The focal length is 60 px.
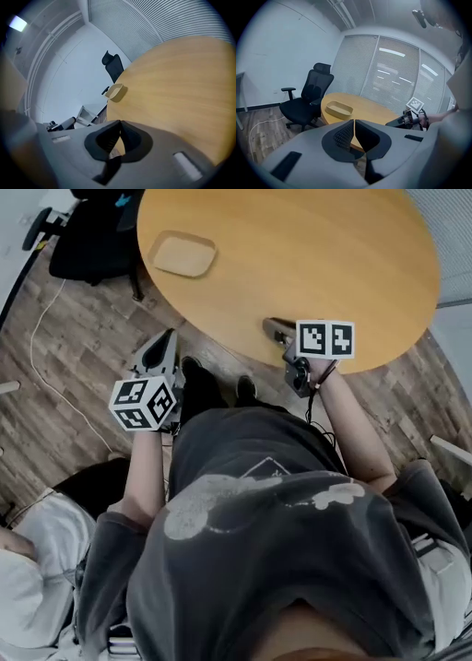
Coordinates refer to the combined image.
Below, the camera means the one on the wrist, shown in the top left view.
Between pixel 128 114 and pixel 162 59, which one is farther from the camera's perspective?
pixel 162 59

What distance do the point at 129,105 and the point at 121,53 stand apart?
1.92m

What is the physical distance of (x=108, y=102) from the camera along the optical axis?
0.43m

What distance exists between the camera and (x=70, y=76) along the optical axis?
1496 mm

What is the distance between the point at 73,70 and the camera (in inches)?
57.77

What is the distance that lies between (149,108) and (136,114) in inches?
2.16

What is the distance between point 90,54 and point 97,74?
0.70 m

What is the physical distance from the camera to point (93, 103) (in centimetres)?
198.4

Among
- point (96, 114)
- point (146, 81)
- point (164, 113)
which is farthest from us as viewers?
point (96, 114)

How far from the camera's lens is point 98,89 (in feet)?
6.24

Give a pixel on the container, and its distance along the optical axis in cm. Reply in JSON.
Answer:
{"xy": [114, 91], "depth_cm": 49.1}

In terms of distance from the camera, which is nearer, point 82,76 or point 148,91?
point 148,91

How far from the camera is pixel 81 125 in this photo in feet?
6.41

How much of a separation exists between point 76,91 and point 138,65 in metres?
2.06

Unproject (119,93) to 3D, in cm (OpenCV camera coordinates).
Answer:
(0.6, -0.1, 34.0)

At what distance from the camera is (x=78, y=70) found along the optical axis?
1.52 metres

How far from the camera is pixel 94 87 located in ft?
6.01

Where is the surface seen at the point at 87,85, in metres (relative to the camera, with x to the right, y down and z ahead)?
(-1.072, -0.283, 1.745)
